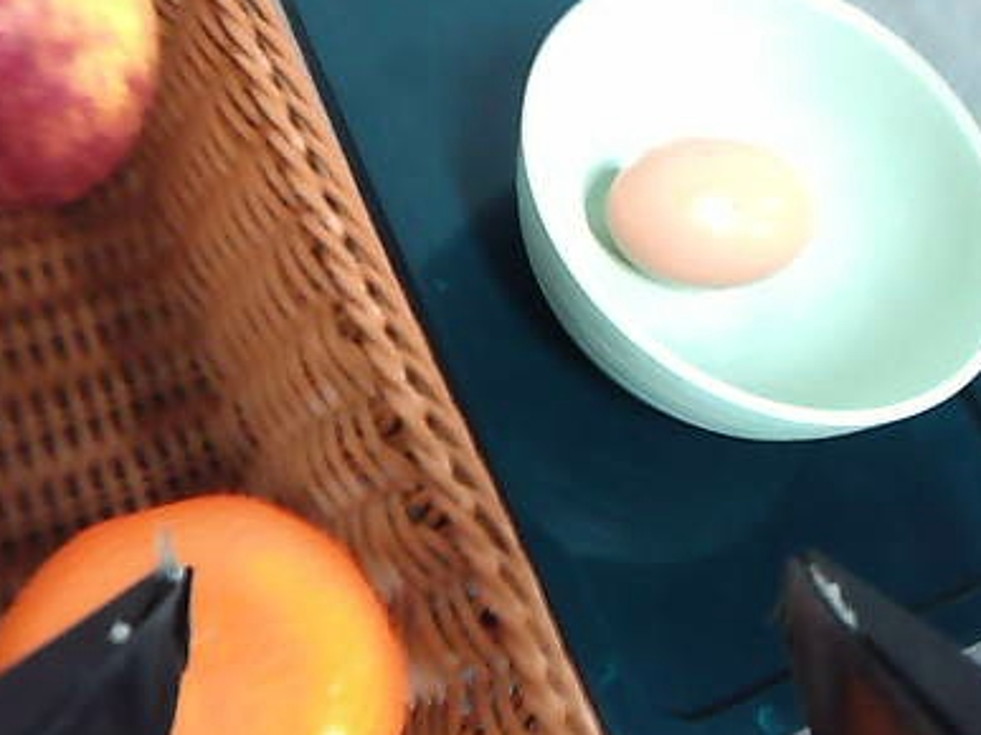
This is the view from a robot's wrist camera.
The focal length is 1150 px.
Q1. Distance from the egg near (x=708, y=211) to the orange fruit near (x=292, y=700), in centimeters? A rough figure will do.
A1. ~19 centimeters

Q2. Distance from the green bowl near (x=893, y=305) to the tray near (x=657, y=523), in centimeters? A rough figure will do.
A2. ~9 centimeters

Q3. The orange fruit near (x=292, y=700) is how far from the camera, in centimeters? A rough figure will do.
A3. ~20 centimeters

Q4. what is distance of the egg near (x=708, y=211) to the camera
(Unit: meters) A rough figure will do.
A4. ~0.33 meters

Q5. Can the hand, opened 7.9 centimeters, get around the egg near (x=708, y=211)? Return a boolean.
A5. true

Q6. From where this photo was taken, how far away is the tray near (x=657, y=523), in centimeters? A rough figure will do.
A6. ~31 centimeters

